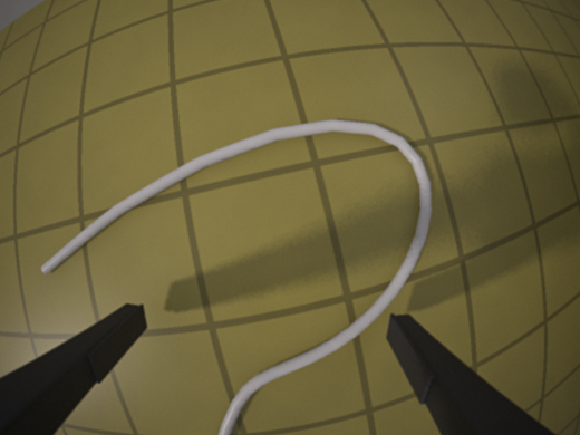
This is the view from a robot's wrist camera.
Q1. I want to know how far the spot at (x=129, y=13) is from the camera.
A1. Looks like 0.135 metres.

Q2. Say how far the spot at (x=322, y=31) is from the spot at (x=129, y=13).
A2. I get 0.128 metres.

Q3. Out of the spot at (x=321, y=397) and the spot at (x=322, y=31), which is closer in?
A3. The spot at (x=321, y=397) is closer to the camera.

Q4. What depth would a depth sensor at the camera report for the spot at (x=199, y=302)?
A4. 0.117 metres.

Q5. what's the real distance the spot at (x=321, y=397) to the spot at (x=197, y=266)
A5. Somewhere around 0.082 metres.

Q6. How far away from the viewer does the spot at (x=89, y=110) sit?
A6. Close to 0.126 metres.

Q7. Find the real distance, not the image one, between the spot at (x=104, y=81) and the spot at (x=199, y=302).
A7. Roughly 0.133 metres in a straight line.

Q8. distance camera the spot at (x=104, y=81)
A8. Somewhere near 0.128 metres.

